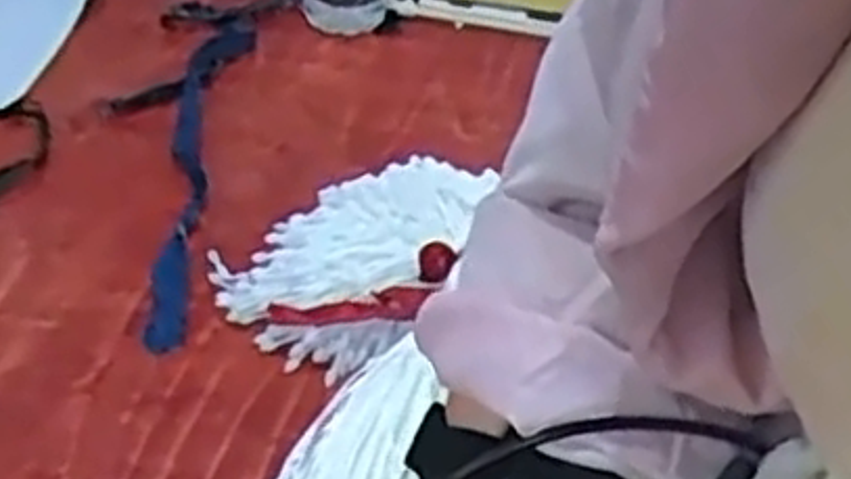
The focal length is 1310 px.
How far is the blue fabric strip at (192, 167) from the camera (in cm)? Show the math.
Edges: (228, 21), (149, 351)
Actual span ≈ 20.7 cm
Span in the image = √((228 − 149)² + (351 − 21)²) = 339 px
Distance from the camera = focal length × actual span / span in the image = 1310 × 20.7 / 339 = 80.0 cm
